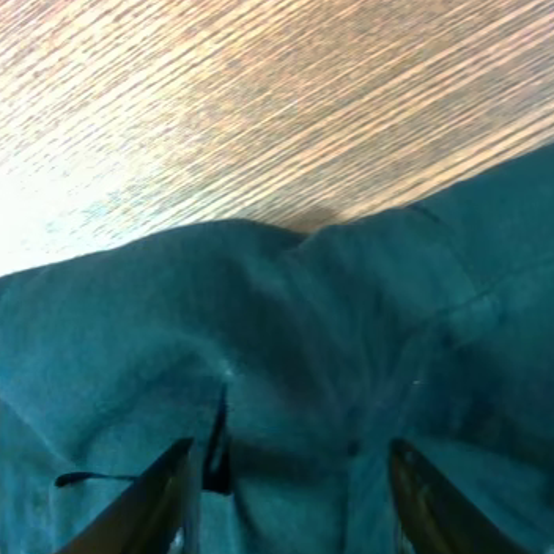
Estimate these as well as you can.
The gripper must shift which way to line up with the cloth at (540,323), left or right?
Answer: right
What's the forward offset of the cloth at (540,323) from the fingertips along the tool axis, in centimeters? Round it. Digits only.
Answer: 4
